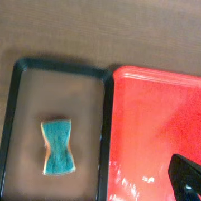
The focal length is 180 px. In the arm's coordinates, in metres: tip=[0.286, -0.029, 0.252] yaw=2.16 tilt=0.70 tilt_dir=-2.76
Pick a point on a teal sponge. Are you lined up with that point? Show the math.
Teal sponge: at (57, 148)
Where the gripper would land if it went straight down: (58, 148)
Offset right in the image ≈ -0.002 m
Offset up in the image ≈ 0.001 m
Image right, in the arm's axes = (cos(yaw), sin(yaw)) = (cos(2.16), sin(2.16)) = (-0.556, 0.831)
Image up, in the arm's axes = (-sin(yaw), cos(yaw)) = (-0.831, -0.556)
Move = offset right * image right + offset up * image up = -0.002 * (-0.556, 0.831) + 0.001 * (-0.831, -0.556) = (0.000, -0.002) m
Goal = tip + move = (0.286, -0.029) + (0.000, -0.002) = (0.286, -0.031) m
Length of the move = sqrt(0.000^2 + (-0.002)^2) = 0.002 m
Lined up (within 0.02 m)? 0.002 < 0.02, so yes
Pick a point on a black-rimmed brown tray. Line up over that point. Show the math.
Black-rimmed brown tray: at (14, 111)
Where the gripper would land if it went straight down: (58, 148)
Offset right in the image ≈ -0.085 m
Offset up in the image ≈ 0.067 m
Image right, in the arm's axes = (cos(yaw), sin(yaw)) = (cos(2.16), sin(2.16)) = (-0.556, 0.831)
Image up, in the arm's axes = (-sin(yaw), cos(yaw)) = (-0.831, -0.556)
Move = offset right * image right + offset up * image up = -0.085 * (-0.556, 0.831) + 0.067 * (-0.831, -0.556) = (-0.008, -0.108) m
Goal = tip + move = (0.286, -0.029) + (-0.008, -0.108) = (0.278, -0.137) m
Length of the move = sqrt((-0.008)^2 + (-0.108)^2) = 0.108 m
Lined up before the move (within 0.02 m)? 0.108 >= 0.02, so no
